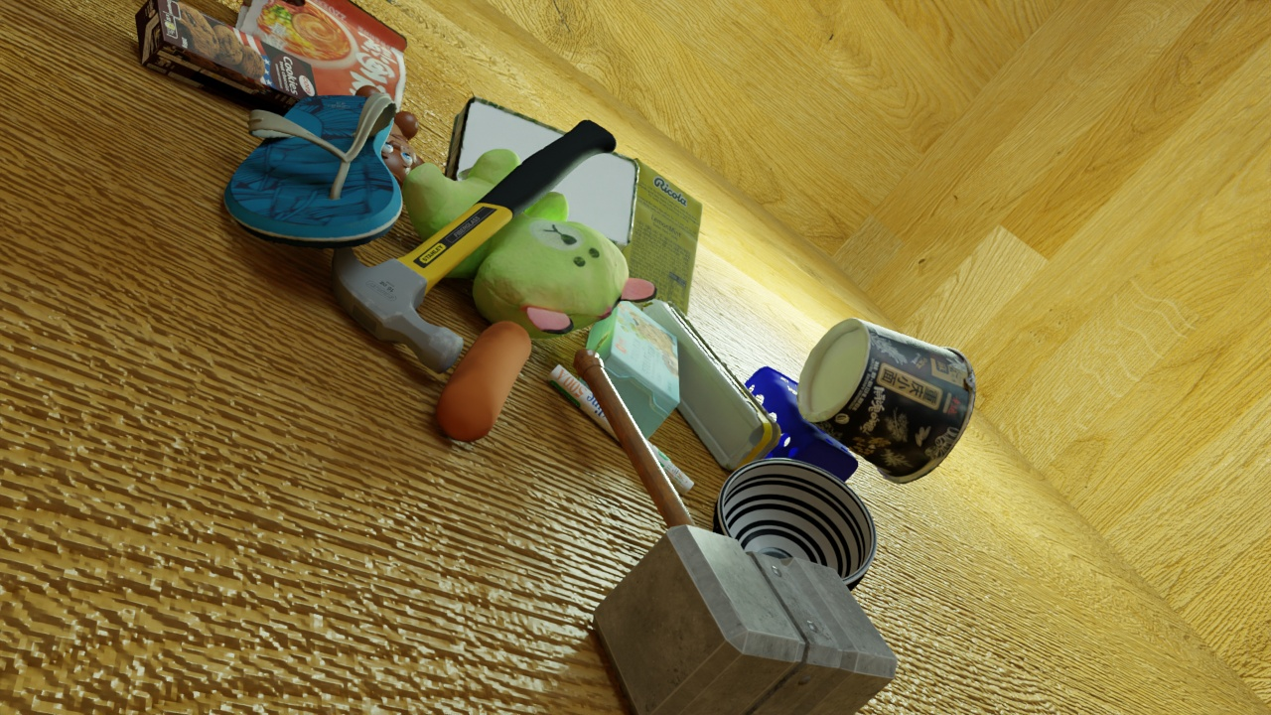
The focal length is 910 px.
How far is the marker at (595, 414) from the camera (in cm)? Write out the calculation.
Edge pixels: (551, 369), (690, 490)
True size across the line of sight ≈ 14.9 cm
Size in the image = sqrt((690 - 551)^2 + (490 - 369)^2) = 184 px
Depth = focal length * true size / size in the image = 910 * 14.9 / 184 = 73.7 cm
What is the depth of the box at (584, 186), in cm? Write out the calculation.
Edge pixels: (453, 133), (635, 207)
True size across the line of sight ≈ 20.8 cm
Size in the image = sqrt((635 - 453)^2 + (207 - 133)^2) = 196 px
Depth = focal length * true size / size in the image = 910 * 20.8 / 196 = 96.6 cm
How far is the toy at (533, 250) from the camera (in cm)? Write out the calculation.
Edge pixels: (422, 163), (594, 324)
True size across the line of sight ≈ 19.9 cm
Size in the image = sqrt((594 - 422)^2 + (324 - 163)^2) = 236 px
Depth = focal length * true size / size in the image = 910 * 19.9 / 236 = 76.7 cm
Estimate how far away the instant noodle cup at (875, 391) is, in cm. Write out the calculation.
Edge pixels: (819, 341), (958, 441)
True size across the line of sight ≈ 15.8 cm
Size in the image = sqrt((958 - 819)^2 + (441 - 341)^2) = 171 px
Depth = focal length * true size / size in the image = 910 * 15.8 / 171 = 84.1 cm
